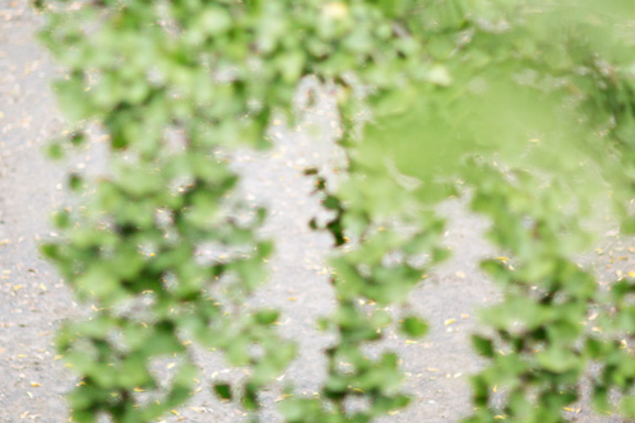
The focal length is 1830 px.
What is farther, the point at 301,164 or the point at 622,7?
the point at 301,164

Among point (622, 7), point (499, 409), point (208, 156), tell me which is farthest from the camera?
point (499, 409)

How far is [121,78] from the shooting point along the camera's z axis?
2.97m

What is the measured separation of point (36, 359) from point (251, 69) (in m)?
10.4

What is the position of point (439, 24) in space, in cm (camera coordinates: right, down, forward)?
(23, -35, 339)

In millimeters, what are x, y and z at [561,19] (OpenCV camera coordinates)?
(438, -345, 3299)

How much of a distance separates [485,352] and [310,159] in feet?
43.5

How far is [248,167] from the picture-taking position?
55.7 feet

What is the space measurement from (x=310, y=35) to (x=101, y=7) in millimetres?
423

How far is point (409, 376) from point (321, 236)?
3.44 metres

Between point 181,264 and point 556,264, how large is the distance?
638mm

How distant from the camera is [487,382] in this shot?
323 centimetres

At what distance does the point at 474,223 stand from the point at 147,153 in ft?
41.1

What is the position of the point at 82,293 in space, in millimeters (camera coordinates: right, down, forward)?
(-425, 149, 3298)

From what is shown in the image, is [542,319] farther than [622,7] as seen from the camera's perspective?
Yes

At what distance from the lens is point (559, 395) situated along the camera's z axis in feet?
11.0

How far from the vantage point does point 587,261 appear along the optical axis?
13.9m

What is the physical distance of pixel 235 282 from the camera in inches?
133

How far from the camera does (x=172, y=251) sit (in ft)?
10.4

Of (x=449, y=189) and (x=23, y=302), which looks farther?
(x=23, y=302)

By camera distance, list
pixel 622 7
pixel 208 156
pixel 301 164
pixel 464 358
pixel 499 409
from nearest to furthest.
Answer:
pixel 622 7
pixel 208 156
pixel 499 409
pixel 464 358
pixel 301 164

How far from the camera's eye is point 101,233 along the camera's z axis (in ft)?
10.2

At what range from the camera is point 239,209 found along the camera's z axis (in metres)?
3.36
